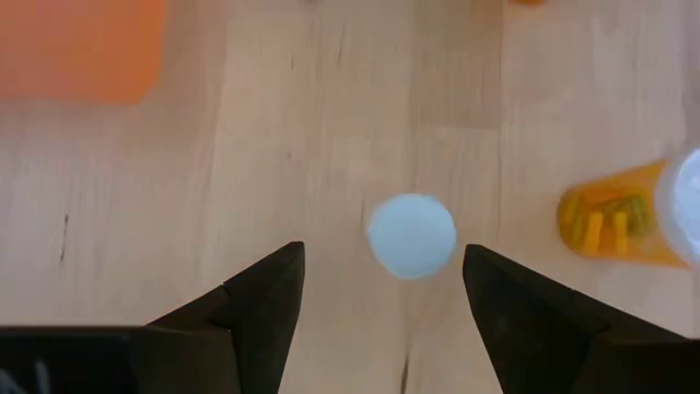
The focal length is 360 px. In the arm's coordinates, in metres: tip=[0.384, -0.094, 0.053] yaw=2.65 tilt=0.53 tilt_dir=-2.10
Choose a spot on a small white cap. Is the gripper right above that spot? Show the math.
Small white cap: at (412, 236)
Spot straight below the gripper: (385, 262)
Offset right in the image: about 0.007 m
Offset up in the image: about 0.007 m
Image right, in the arm's axes = (cos(yaw), sin(yaw)) = (cos(2.65), sin(2.65)) = (-0.882, 0.472)
Image up, in the arm's axes = (-sin(yaw), cos(yaw)) = (-0.472, -0.882)
Move = offset right * image right + offset up * image up = 0.007 * (-0.882, 0.472) + 0.007 * (-0.472, -0.882) = (-0.009, -0.003) m
Target = tip + move = (0.384, -0.094) + (-0.009, -0.003) = (0.375, -0.097) m
Distance to move = sqrt((-0.009)^2 + (-0.003)^2) = 0.009 m
Lined up (within 0.02 m)? 0.009 < 0.02, so yes
